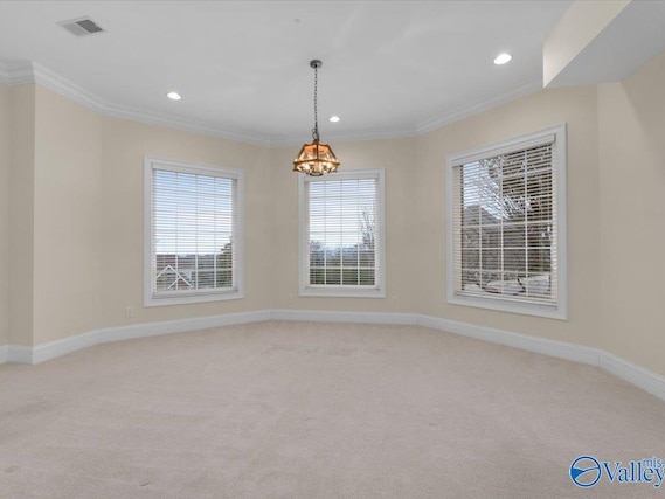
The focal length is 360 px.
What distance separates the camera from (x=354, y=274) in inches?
229

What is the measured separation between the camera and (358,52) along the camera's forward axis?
11.2ft

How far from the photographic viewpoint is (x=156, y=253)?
16.3 ft

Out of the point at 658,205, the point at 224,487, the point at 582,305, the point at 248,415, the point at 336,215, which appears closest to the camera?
the point at 224,487

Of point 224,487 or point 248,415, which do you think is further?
point 248,415

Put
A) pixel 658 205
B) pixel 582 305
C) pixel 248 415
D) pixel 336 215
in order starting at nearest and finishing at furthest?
pixel 248 415 < pixel 658 205 < pixel 582 305 < pixel 336 215

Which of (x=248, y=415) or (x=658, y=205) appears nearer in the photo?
(x=248, y=415)

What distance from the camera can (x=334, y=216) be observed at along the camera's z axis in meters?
5.88

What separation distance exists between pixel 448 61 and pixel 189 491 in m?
4.08

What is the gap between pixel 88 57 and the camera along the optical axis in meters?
3.45

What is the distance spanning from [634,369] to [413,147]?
3.80m

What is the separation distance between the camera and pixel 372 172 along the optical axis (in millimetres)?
5705

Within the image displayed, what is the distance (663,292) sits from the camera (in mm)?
3016

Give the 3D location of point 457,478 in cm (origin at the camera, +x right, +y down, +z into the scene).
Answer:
(64, 117, 188)

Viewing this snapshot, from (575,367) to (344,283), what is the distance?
3170mm

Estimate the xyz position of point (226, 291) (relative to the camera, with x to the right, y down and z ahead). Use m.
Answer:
(-1.67, 0.66, 5.57)

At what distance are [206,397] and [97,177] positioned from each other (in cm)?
332

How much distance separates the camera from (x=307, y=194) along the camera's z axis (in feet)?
19.4

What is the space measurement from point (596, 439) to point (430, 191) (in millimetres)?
3728

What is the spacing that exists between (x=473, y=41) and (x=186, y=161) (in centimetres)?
392

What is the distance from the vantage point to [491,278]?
4.71 m

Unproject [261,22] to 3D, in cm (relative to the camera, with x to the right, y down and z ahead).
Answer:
(-59, -187, 296)

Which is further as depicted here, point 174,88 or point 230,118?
point 230,118
